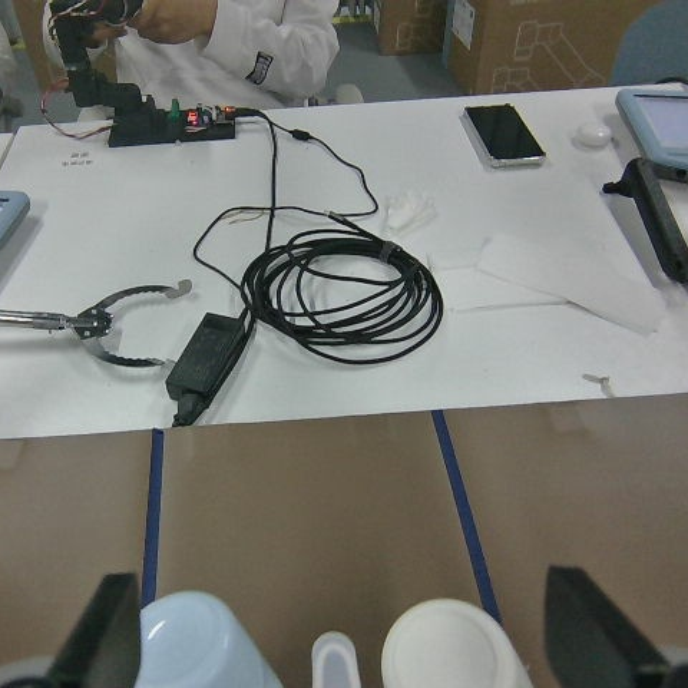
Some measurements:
Q: Work out how far left or right the white IKEA cup at (447, 644) is from the claw. (Unit: millimetres) Format: JSON Use signs: + is right.
A: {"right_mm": 58}
Q: What forward advance puts the fingertips level with the white IKEA cup at (447, 644) in millimetres? Format: JSON
A: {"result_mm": 127}
